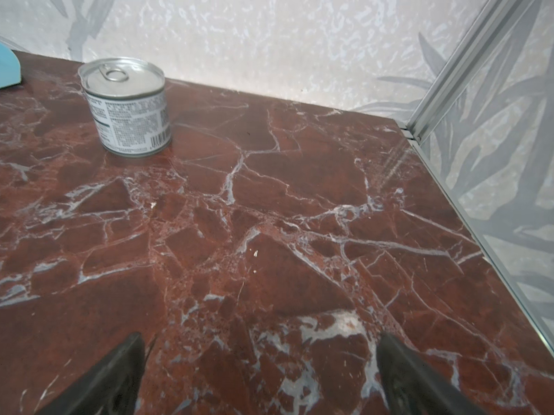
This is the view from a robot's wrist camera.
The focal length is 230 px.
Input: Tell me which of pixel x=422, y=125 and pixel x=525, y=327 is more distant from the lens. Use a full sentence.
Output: Between pixel x=422, y=125 and pixel x=525, y=327, the one lying at greater depth is pixel x=422, y=125.
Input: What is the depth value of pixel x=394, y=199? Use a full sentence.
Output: The distance from the camera to pixel x=394, y=199 is 11.5 inches.
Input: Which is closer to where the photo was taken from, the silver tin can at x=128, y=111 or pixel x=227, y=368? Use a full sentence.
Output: Of the silver tin can at x=128, y=111 and pixel x=227, y=368, the lower depth value goes to pixel x=227, y=368.
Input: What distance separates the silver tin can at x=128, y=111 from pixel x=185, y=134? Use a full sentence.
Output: Going straight from the silver tin can at x=128, y=111 to pixel x=185, y=134 covers 3.1 inches.
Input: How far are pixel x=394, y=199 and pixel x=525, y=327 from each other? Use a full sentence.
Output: As the crow flies, pixel x=394, y=199 to pixel x=525, y=327 is 5.9 inches.
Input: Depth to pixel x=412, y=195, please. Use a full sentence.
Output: Pixel x=412, y=195 is at a depth of 12.0 inches.
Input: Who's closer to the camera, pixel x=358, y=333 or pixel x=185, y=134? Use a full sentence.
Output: The nearer to the camera, of pixel x=358, y=333 and pixel x=185, y=134, is pixel x=358, y=333.
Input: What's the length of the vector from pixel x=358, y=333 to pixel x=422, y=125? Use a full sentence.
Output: Pixel x=422, y=125 lies at a distance from pixel x=358, y=333 of about 16.1 inches.
